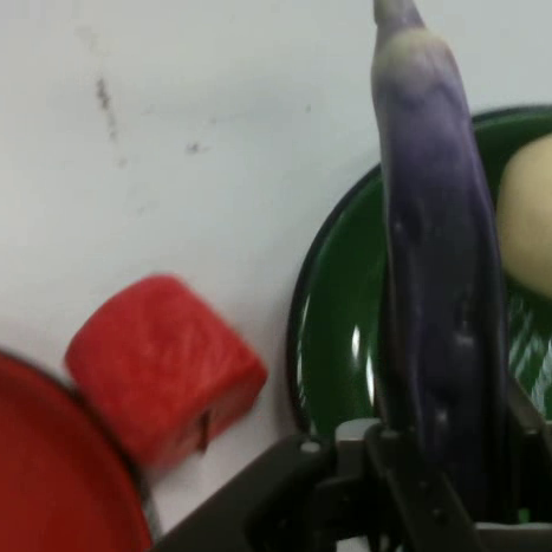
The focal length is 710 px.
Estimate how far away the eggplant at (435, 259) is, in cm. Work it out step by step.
Actual size ≈ 2.4 cm
Edges: (388, 262), (499, 257)
Size in pixels = √((499 − 388)² + (262 − 257)²) = 111 px
Depth = focal length × actual size / size in pixels = 710 × 2.4 / 111 = 15.4 cm
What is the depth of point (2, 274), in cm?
33.9
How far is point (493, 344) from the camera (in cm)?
15.5
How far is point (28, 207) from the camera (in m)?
0.350
